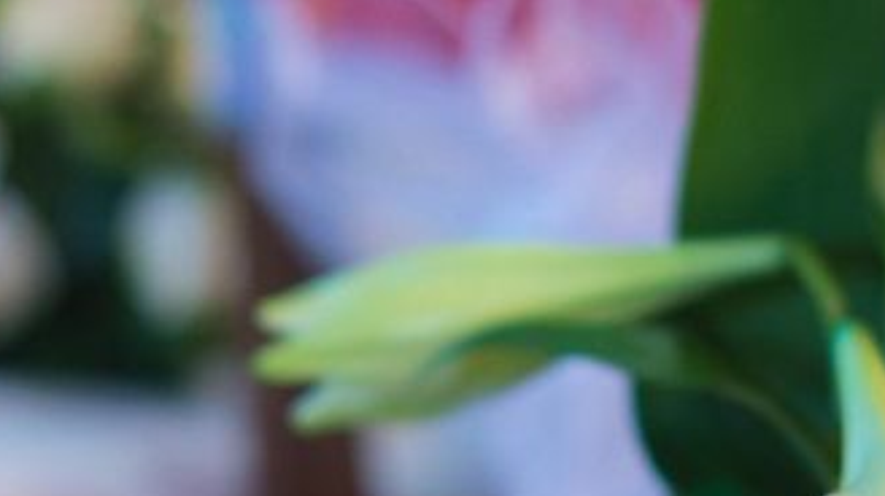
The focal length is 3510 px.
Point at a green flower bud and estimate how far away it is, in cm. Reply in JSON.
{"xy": [465, 303], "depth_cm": 86.8}
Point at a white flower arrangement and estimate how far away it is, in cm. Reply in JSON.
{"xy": [6, 160], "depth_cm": 235.4}
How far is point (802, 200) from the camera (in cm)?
86.4
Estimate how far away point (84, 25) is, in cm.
235.2
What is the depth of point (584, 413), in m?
1.534
